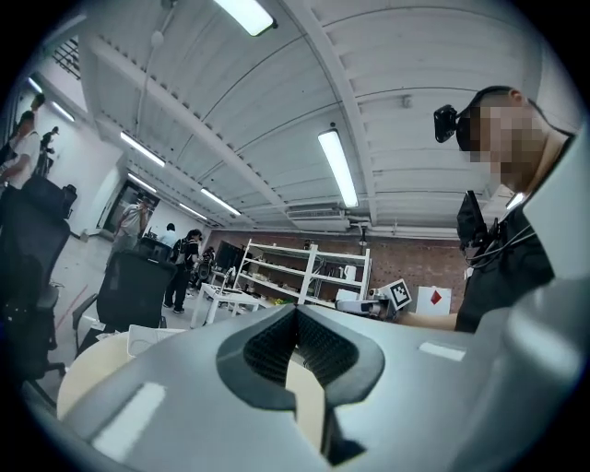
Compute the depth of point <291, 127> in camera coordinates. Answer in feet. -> roughly 4.8 feet
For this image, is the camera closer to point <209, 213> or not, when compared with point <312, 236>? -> nope
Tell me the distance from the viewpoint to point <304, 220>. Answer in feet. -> roughly 10.3 feet
